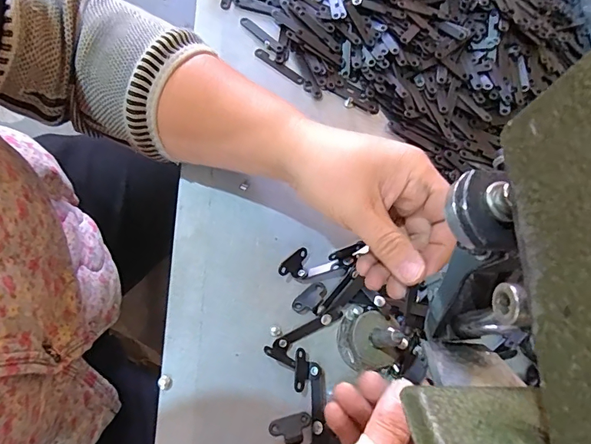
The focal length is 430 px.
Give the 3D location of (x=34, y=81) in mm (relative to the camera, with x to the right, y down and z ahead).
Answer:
(-179, -97, 294)

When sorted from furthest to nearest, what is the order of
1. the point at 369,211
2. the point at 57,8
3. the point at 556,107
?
the point at 57,8
the point at 369,211
the point at 556,107

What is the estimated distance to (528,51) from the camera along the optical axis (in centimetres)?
40.1

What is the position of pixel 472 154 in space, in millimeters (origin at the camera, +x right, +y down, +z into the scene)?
(155, -60, 379)

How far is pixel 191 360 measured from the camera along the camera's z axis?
1.002 ft

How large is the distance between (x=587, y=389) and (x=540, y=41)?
41.6cm

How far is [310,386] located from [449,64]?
308mm

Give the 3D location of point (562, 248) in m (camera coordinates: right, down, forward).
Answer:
(0.054, 0.005, 0.087)

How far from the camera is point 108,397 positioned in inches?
15.77

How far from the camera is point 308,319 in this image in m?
0.321

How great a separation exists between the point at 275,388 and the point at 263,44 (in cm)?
29.5

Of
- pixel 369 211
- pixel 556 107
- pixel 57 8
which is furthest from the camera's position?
pixel 57 8

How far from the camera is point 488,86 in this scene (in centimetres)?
39.2

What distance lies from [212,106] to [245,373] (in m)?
0.188

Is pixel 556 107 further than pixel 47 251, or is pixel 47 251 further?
pixel 47 251

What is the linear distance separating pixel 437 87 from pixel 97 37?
282 millimetres

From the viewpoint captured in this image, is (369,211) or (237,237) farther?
(237,237)

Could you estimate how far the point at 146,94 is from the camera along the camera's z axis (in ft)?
0.954

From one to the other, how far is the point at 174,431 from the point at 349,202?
19.4 cm

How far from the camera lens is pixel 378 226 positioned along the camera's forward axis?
250mm

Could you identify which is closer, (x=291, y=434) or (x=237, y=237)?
(x=291, y=434)

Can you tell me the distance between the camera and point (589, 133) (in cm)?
8.1

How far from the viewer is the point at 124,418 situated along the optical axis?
437 millimetres
